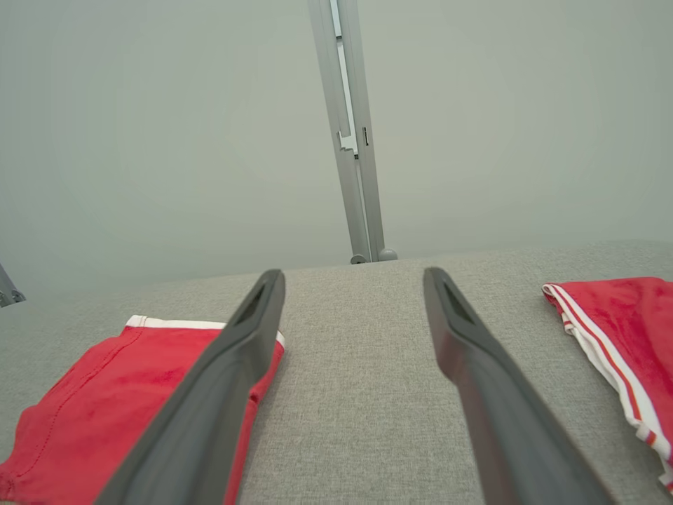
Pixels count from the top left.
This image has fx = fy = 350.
Query: distance from camera to pixel (46, 131)? Round it. Write numbers in words.
Result: seventy-three centimetres
Query: Tell me which of pixel (322, 456) and pixel (467, 240) is more distant from the lens.
Result: pixel (467, 240)
Query: Pixel (239, 212) is it farther from camera than pixel (395, 434)? (Y/N)
Result: Y
Query: For this image, determine the depth of pixel (329, 153). Round it. Write numbers in words.
Result: sixty-eight centimetres
Query: how far away is pixel (481, 135) from the camera in this shot
Round it. Write numbers in words.
Result: sixty-three centimetres
Query: How far are pixel (239, 212) and pixel (481, 135) from each other? Round it. Write numbers in words.
Result: fifty-one centimetres
